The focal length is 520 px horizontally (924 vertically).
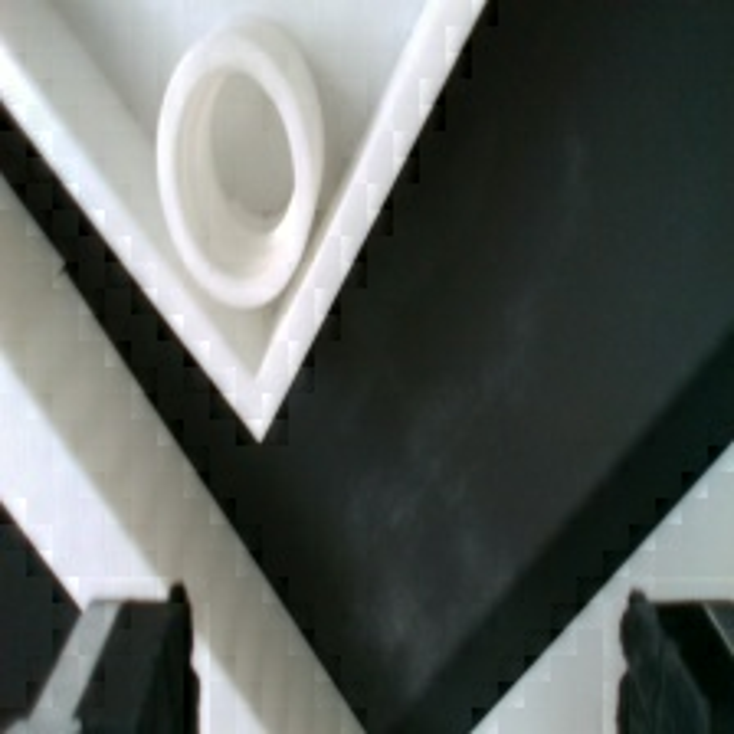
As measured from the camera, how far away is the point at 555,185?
13.5 cm

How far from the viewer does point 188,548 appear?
0.141 meters

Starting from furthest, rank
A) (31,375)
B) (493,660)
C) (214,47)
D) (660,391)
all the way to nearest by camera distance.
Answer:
(493,660), (660,391), (31,375), (214,47)

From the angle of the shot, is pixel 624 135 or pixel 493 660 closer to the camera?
pixel 624 135

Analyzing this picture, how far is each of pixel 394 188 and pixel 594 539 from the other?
8.6cm

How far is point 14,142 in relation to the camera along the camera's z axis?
13.6 cm

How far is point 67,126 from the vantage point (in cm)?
10.9

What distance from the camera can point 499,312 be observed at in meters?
0.143

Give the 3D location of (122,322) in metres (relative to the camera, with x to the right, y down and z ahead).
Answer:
(-0.070, -0.006, 0.146)

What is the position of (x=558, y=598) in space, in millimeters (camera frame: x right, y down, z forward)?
(58, 42, 163)

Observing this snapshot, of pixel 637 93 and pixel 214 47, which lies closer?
pixel 214 47

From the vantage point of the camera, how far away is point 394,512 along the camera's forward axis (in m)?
0.158

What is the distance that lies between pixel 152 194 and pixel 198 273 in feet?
0.065

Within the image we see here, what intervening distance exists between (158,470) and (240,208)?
0.047 metres

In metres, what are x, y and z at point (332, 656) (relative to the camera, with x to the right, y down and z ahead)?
(-0.013, 0.055, 0.170)

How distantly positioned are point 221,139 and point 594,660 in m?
0.135

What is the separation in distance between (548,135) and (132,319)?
11.6 cm

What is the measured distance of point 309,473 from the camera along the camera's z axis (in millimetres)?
156

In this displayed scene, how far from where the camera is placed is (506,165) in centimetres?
13.4

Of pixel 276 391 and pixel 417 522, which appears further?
pixel 417 522

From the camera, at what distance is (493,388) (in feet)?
0.486

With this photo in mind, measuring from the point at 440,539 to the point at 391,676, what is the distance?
34 mm

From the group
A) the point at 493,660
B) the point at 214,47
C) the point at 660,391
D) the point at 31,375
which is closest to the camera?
the point at 214,47
